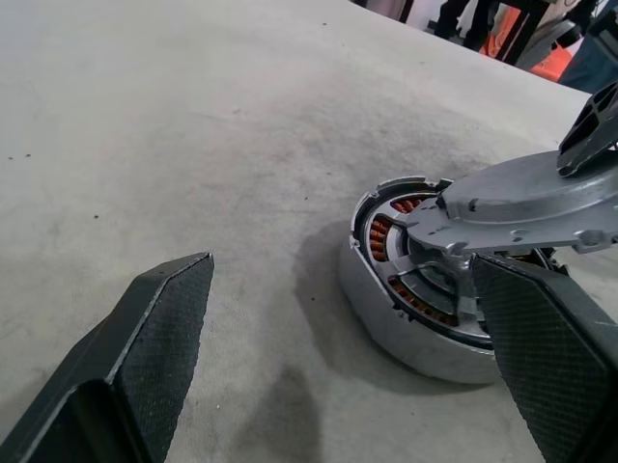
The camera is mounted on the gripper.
Determine the distance from the housing at column 406, row 290 to the surface at column 377, row 167.
Roughly 4.5 inches.
What distance is there between the surface at column 464, row 156 and the surface at column 420, row 172?
Roughly 2.2 inches.
Which has the lower depth value, the housing at column 406, row 290 or the surface at column 420, row 172?
The housing at column 406, row 290.
